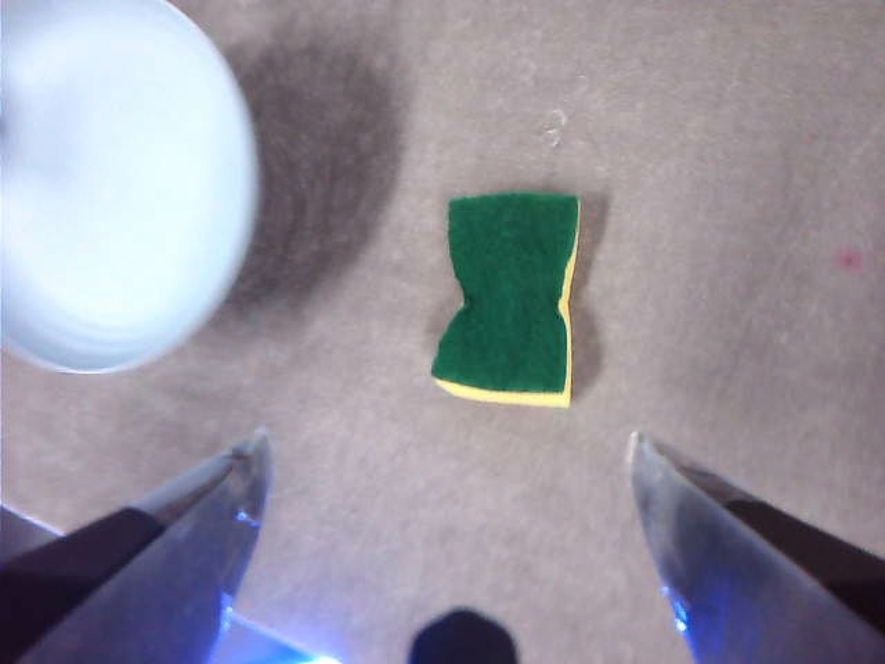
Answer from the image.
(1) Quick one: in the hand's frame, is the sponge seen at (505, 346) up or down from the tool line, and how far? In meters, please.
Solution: The up/down offset of the sponge seen at (505, 346) from the tool axis, in the gripper frame, is 0.041 meters down.
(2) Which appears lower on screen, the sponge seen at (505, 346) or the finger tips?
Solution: In the photo, the finger tips appear lower than the sponge seen at (505, 346).
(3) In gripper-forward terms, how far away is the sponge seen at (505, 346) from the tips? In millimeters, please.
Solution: The sponge seen at (505, 346) lies ahead of the gripper tips, along the gripper axis, by 155 millimeters.
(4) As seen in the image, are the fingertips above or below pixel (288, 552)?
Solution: The fingertips appear above pixel (288, 552) in the image.
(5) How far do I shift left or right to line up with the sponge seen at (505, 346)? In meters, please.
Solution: Taken left-right from the claw, the sponge seen at (505, 346) is located 0.025 meters to the right.
